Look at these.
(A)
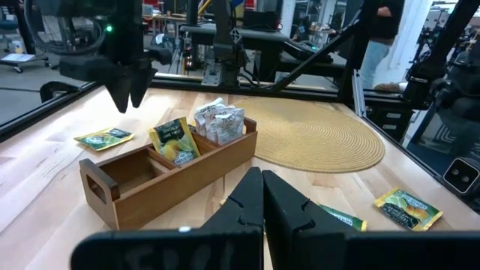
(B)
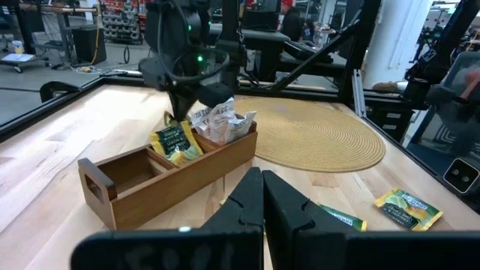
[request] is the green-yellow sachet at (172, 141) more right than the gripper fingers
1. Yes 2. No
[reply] 2
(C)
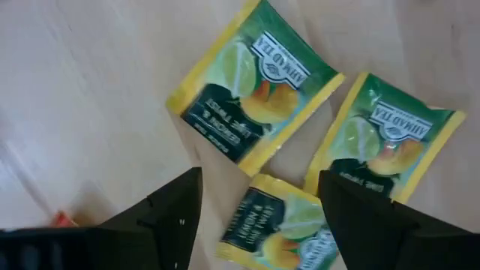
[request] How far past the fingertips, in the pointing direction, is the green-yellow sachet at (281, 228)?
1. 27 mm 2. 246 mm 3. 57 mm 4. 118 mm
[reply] 1
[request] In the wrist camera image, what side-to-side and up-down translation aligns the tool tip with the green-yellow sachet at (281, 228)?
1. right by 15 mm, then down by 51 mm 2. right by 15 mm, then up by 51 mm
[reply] 1
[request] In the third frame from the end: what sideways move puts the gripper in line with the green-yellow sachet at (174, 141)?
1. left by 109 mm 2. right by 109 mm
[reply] 1
